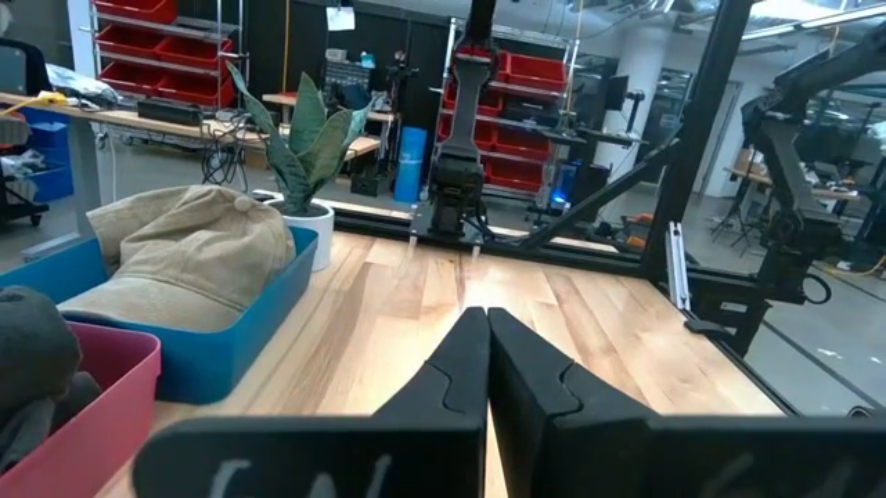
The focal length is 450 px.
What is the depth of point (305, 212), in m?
0.591
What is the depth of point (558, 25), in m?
4.693
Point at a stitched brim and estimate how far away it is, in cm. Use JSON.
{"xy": [133, 299], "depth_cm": 33.5}
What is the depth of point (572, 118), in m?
4.450
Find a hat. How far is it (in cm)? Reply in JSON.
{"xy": [198, 242], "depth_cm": 40.9}
